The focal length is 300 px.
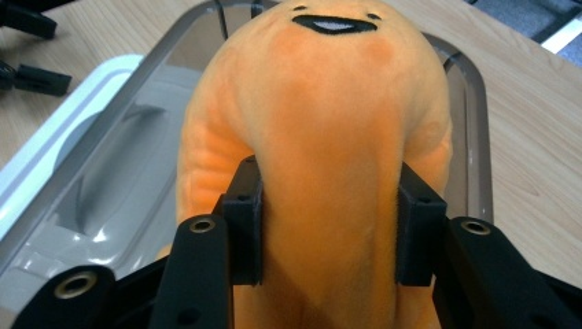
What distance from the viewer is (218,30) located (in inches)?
7.20

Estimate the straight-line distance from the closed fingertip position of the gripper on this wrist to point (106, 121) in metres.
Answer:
0.098

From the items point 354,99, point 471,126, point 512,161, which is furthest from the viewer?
point 512,161

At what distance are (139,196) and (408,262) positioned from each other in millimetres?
232

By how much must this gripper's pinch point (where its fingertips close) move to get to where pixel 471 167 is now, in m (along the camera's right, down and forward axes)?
(0.065, -0.005, 0.008)

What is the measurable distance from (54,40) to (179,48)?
0.290 m

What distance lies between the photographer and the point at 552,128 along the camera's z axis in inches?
11.56

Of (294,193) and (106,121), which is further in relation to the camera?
(106,121)

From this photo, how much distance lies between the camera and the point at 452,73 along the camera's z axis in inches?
5.96

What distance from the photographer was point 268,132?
0.266ft

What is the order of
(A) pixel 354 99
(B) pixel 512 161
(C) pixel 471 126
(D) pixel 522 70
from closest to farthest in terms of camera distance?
(A) pixel 354 99 < (C) pixel 471 126 < (B) pixel 512 161 < (D) pixel 522 70

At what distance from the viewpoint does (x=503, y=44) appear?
0.353 meters

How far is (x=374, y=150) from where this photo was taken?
0.080m

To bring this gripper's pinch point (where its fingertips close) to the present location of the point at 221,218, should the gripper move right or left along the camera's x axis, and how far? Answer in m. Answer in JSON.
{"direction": "left", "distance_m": 0.026}

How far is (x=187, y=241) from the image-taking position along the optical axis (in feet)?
0.212

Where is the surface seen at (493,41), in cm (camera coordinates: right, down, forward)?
(24.4, -14.7, 35.6)

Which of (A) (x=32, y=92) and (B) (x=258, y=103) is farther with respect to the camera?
(A) (x=32, y=92)

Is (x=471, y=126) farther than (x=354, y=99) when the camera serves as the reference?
Yes

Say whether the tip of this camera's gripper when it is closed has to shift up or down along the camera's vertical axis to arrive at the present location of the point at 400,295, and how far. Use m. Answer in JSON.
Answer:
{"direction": "down", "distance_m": 0.033}

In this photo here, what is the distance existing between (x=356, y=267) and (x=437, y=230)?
0.024m

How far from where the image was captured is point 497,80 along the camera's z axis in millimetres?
325

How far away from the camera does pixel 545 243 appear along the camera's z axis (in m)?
0.237

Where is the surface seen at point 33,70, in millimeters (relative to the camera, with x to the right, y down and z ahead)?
(-235, -86, 271)

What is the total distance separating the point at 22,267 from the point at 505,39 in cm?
52.8

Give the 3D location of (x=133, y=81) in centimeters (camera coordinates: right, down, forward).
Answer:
(-7.7, -4.0, 14.5)

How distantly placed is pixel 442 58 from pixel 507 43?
284 mm

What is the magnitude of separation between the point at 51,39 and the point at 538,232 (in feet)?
1.739
